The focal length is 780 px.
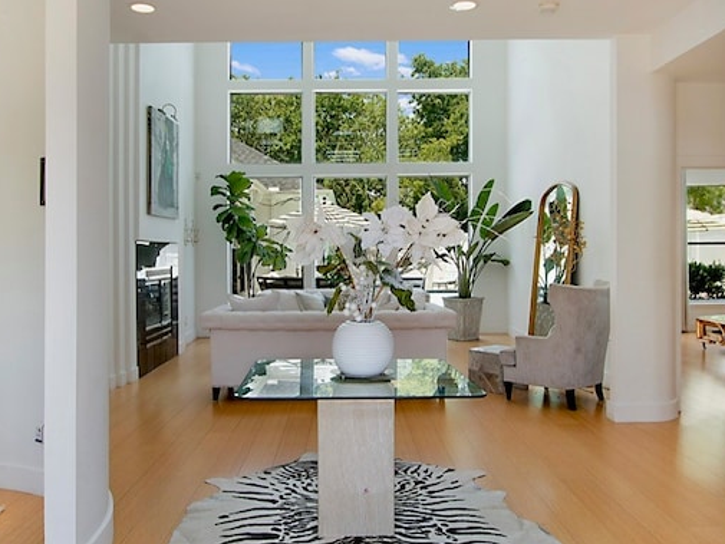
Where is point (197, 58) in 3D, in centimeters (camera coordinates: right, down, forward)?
(-240, -311, 1127)

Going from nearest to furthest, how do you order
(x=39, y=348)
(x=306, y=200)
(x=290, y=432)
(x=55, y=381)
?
(x=55, y=381) → (x=39, y=348) → (x=290, y=432) → (x=306, y=200)

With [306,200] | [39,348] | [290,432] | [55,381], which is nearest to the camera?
[55,381]

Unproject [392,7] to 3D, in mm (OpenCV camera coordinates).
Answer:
(180, -1589, 4671)

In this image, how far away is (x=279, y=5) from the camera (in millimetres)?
4605

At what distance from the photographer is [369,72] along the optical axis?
11.7 m

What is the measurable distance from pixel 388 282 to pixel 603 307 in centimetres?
281

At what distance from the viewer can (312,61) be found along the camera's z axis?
11.6 m

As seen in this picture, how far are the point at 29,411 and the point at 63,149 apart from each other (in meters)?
1.79

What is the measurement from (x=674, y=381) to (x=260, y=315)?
312cm

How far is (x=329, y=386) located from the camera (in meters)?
3.38

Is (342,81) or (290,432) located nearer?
(290,432)

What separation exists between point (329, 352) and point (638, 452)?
8.20ft

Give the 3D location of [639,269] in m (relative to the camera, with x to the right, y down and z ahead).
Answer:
(1.98, -0.02, 5.62)

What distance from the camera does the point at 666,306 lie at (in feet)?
18.6

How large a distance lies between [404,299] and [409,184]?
8.16 metres

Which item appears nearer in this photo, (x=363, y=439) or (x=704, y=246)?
(x=363, y=439)

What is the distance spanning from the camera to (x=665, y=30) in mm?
5221

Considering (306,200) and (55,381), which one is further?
(306,200)

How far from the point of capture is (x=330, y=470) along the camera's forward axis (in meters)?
3.26

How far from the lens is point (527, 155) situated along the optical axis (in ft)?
32.2

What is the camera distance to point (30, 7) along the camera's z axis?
12.7 ft

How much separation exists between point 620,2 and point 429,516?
10.5 ft
